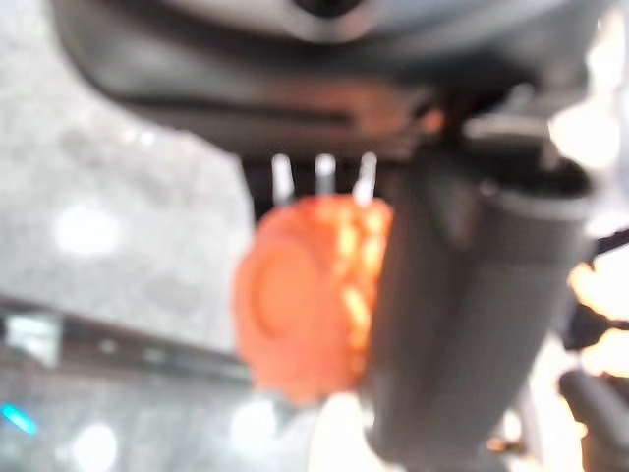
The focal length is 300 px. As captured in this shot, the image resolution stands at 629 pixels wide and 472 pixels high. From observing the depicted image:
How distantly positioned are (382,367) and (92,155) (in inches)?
25.83

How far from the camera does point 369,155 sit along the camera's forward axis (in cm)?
8.2

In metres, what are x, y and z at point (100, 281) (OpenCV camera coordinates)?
(-0.384, 0.058, 0.501)

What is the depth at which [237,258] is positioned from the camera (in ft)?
2.438

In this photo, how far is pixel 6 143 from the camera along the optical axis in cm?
43.5

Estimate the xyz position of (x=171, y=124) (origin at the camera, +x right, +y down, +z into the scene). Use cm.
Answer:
(-3.3, -2.6, 6.3)

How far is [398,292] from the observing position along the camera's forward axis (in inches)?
2.53

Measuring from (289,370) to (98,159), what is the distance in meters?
0.616

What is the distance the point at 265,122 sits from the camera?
61 mm

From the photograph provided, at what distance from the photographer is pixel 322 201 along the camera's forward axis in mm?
129

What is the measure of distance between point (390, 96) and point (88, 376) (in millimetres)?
267

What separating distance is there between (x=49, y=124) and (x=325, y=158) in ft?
2.076

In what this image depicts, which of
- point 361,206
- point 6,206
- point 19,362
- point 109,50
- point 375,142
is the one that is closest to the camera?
point 109,50

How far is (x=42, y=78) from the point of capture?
1.597 feet

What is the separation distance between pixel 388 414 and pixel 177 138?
0.761m

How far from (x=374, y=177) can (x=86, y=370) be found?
0.239m

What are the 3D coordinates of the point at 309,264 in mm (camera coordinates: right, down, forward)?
(-7, 6, 112)

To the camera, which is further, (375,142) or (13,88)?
(13,88)

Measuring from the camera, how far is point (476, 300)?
0.054 meters

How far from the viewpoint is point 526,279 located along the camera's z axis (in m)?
0.050

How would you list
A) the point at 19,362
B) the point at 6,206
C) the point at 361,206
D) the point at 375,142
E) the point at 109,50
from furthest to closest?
the point at 6,206 → the point at 19,362 → the point at 361,206 → the point at 375,142 → the point at 109,50

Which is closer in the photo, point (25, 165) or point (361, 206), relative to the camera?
point (361, 206)

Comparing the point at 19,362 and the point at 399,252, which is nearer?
the point at 399,252
